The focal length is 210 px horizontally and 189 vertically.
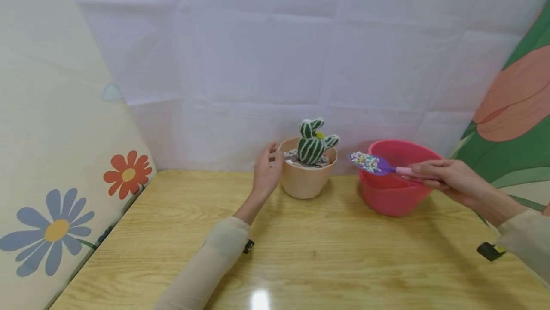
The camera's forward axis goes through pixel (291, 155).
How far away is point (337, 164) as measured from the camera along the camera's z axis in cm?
72.9

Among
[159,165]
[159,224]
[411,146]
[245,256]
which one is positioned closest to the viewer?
[245,256]

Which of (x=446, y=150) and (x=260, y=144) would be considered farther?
(x=446, y=150)

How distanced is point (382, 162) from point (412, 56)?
0.305 meters

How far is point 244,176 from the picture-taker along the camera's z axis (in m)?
0.692

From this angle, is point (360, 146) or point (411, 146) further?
point (360, 146)

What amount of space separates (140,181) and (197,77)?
38.1 cm

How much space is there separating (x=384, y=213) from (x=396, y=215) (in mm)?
32

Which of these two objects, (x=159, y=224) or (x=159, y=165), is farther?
(x=159, y=165)

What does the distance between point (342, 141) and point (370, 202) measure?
22.5cm

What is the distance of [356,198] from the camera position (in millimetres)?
664

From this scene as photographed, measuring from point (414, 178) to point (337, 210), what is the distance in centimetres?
23.7

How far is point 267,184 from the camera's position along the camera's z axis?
1.564 ft

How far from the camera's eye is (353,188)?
2.315 ft

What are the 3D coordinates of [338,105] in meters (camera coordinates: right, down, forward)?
(0.135, -0.159, 0.603)

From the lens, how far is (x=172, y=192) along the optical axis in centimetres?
62.7

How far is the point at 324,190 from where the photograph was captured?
2.238ft

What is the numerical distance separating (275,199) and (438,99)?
0.575 m

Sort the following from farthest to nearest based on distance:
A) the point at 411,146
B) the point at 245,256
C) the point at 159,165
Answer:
the point at 159,165 → the point at 411,146 → the point at 245,256

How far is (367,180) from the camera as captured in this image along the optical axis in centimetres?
59.6

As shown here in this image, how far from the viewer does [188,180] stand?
2.184 ft

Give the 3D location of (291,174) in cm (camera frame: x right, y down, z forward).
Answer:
(0.0, 5.6, 57.0)

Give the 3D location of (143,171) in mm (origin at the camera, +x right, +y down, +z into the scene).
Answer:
(-443, 52, 628)
